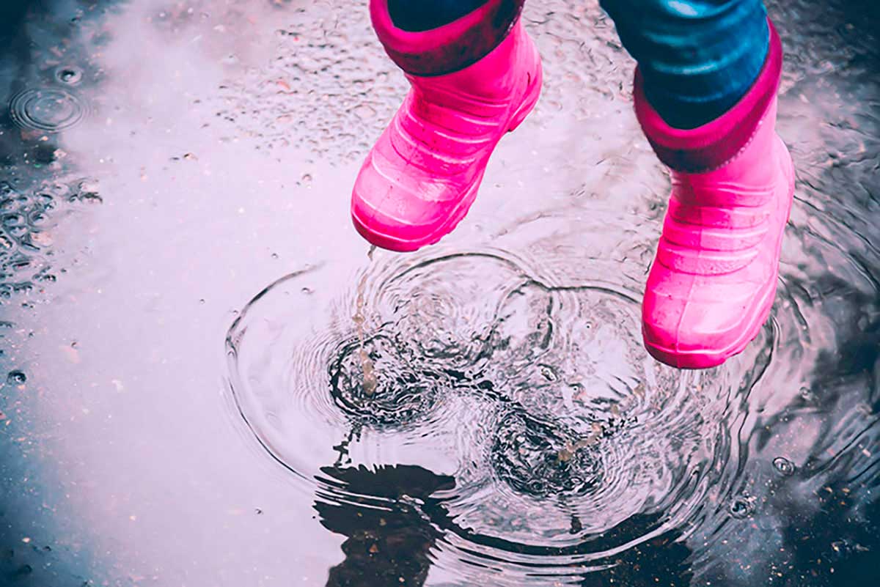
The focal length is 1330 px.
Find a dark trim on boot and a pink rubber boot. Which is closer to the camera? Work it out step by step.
Dark trim on boot: at (716, 132), depth ≈ 75.3 cm
Pink rubber boot: at (719, 228), depth ≈ 83.6 cm
Depths: 75.3 < 83.6
Closer: dark trim on boot
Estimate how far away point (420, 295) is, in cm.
96.4
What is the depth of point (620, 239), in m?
1.00
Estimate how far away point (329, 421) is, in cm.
90.4
